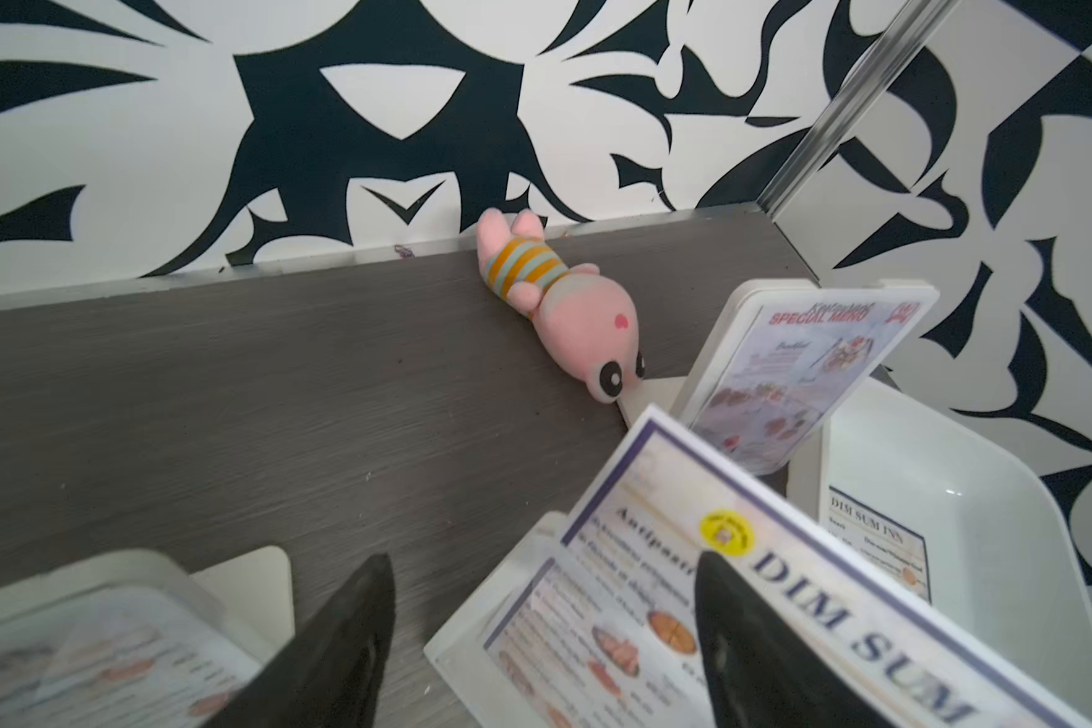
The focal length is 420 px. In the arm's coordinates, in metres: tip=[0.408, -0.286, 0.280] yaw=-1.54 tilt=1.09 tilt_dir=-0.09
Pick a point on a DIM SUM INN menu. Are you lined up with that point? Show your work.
DIM SUM INN menu: pixel (593, 644)
Where the gripper would land if lowered straight down: (458, 628)
Offset right in the image ≈ 0.042 m
Offset up in the image ≈ -0.011 m
Image right, in the arm's axes = (cos(yaw), sin(yaw)) = (cos(-1.54), sin(-1.54)) = (0.031, -1.000)
Image up, in the arm's axes = (-sin(yaw), cos(yaw)) = (1.000, 0.031)
Move = offset right * image right + offset up * image up = 0.042 * (0.031, -1.000) + (-0.011) * (1.000, 0.031) = (-0.010, -0.042) m
Goal = tip + move = (0.408, -0.286) + (-0.010, -0.042) = (0.398, -0.328) m
Length of the move = sqrt((-0.010)^2 + (-0.042)^2) = 0.043 m
Lined up (within 0.02 m)? 0.043 >= 0.02, so no
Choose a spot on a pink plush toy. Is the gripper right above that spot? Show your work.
Pink plush toy: pixel (581, 308)
Where the gripper would land if lowered straight down: (458, 628)
Offset right in the image ≈ 0.080 m
Offset up in the image ≈ 0.224 m
Image right, in the arm's axes = (cos(yaw), sin(yaw)) = (cos(-1.54), sin(-1.54)) = (0.031, -1.000)
Image up, in the arm's axes = (-sin(yaw), cos(yaw)) = (1.000, 0.031)
Move = offset right * image right + offset up * image up = 0.080 * (0.031, -1.000) + 0.224 * (1.000, 0.031) = (0.226, -0.073) m
Goal = tip + move = (0.408, -0.286) + (0.226, -0.073) = (0.634, -0.359) m
Length of the move = sqrt(0.226^2 + (-0.073)^2) = 0.237 m
Lined up (within 0.02 m)? 0.237 >= 0.02, so no
